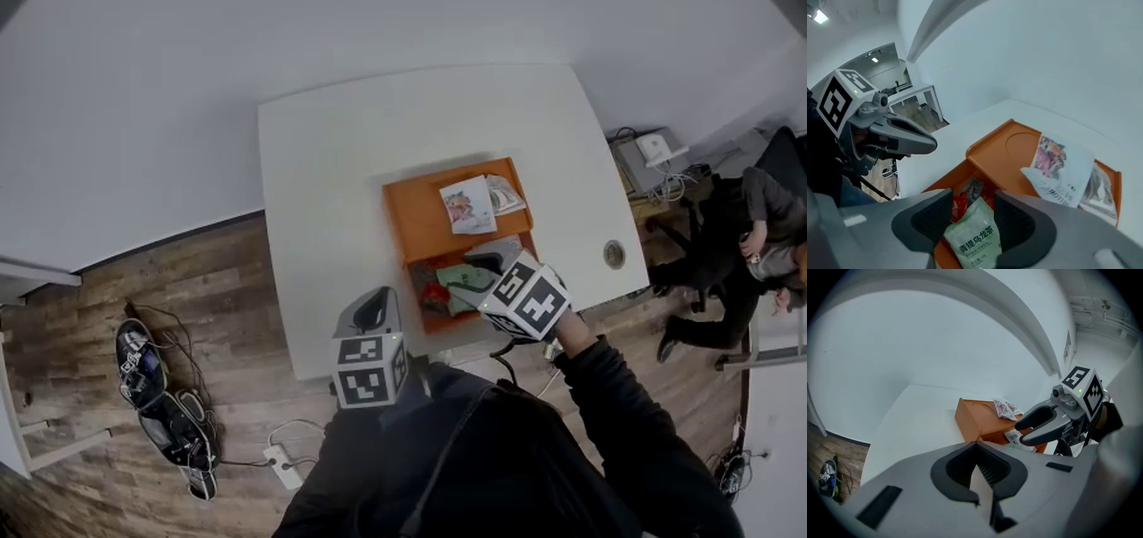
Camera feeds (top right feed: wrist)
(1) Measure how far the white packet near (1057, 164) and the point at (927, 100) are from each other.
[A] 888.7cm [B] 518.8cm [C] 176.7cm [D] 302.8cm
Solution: [D]
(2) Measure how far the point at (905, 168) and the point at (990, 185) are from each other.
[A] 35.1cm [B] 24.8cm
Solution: [B]
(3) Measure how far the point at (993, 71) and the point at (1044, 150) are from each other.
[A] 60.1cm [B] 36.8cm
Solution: [A]
